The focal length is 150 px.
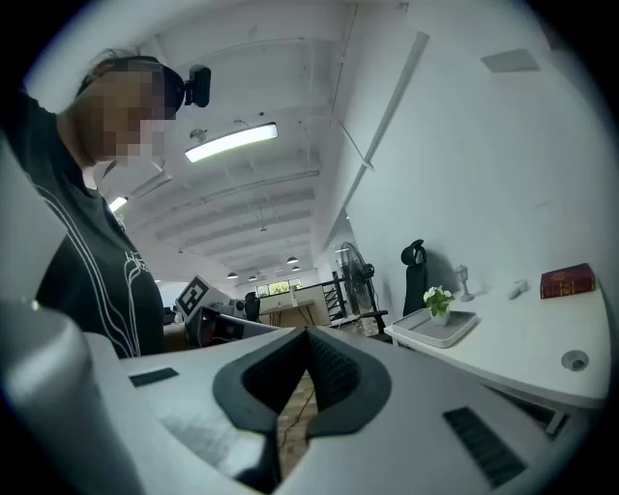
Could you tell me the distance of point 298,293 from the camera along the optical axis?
9.076 ft

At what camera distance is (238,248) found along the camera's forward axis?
187.97 inches

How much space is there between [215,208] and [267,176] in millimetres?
1801

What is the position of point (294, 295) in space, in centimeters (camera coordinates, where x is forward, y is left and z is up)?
(258.8, 26.9, -83.1)

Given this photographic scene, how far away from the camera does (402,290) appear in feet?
4.127

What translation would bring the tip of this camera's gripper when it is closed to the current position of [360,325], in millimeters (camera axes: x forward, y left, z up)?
(2537, -1030, -1458)

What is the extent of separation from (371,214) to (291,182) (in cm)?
242.3

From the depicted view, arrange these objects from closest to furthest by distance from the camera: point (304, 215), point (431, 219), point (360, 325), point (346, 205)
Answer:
point (431, 219)
point (346, 205)
point (360, 325)
point (304, 215)

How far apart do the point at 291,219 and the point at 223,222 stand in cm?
210.2

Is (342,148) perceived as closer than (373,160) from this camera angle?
No

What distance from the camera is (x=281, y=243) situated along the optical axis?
5.072m

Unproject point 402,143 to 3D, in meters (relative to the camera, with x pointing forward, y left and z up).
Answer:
(0.836, -0.702, 0.800)

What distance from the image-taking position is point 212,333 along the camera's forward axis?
16.5 cm

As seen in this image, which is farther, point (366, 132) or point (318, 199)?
point (318, 199)

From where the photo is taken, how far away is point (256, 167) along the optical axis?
2640mm

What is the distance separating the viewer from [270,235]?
16.115ft

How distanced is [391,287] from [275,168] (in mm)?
2892

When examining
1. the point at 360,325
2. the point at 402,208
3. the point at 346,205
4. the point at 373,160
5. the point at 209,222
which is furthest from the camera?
the point at 209,222

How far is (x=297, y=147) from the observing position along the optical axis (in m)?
2.402

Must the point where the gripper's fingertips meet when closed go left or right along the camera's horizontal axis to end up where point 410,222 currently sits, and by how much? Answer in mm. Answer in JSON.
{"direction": "right", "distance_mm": 817}

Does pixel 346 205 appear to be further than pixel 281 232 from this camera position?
No

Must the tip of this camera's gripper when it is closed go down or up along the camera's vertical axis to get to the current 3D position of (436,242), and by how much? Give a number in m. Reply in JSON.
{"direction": "up", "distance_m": 0.106}

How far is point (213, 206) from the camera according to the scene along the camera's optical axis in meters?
3.234

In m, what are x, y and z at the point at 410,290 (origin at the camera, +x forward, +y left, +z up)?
(0.917, -0.738, -0.295)

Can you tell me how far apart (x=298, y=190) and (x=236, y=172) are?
1717 millimetres

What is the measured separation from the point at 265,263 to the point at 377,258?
4198mm

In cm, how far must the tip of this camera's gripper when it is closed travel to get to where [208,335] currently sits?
15.5
